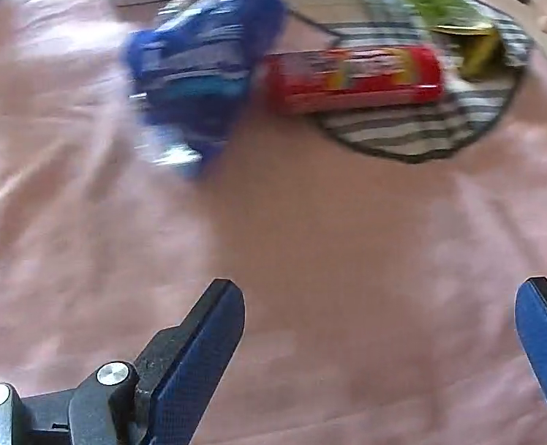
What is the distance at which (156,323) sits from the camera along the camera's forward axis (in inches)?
6.33

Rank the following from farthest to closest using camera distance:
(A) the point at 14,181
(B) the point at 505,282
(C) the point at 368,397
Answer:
(A) the point at 14,181, (B) the point at 505,282, (C) the point at 368,397

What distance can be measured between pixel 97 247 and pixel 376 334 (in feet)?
0.376

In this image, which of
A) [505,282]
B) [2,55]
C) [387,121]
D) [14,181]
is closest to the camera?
[505,282]

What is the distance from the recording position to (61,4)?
0.905ft

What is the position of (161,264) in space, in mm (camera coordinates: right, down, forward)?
(-44, 17, 174)

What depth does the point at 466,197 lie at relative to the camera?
19.2cm

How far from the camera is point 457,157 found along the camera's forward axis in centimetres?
20.6

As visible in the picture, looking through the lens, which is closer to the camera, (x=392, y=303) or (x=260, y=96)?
(x=392, y=303)

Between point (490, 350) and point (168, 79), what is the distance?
0.527 ft

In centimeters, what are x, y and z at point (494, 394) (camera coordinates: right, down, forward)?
(7.7, 6.6, 14.3)

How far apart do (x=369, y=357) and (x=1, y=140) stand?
20.5cm

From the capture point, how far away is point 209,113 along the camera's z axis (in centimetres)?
17.9

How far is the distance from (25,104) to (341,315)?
198mm

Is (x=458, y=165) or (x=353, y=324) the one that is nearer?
(x=353, y=324)

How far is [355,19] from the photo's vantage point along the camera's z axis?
10.49 inches

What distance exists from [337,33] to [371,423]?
0.219 metres

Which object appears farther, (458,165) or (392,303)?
(458,165)

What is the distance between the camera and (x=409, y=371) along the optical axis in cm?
15.0

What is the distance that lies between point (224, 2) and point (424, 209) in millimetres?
132

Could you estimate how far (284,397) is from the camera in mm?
146

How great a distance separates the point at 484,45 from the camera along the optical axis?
0.722 feet

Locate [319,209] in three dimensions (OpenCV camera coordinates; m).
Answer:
(0.019, -0.005, 0.189)
